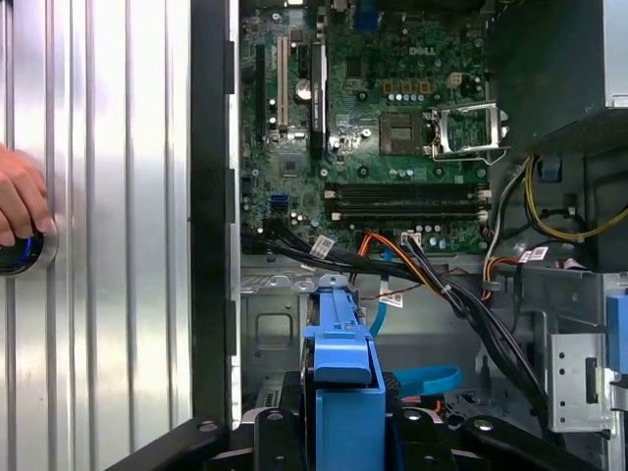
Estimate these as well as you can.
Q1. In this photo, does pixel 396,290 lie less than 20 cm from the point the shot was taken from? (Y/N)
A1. N

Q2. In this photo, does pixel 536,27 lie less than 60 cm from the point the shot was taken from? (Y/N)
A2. Y

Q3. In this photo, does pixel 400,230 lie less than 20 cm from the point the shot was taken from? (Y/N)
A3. N

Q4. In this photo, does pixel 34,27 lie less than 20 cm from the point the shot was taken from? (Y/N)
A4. N

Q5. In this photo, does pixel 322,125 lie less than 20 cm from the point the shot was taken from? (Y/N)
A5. N

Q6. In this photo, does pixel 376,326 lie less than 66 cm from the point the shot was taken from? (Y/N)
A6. Y

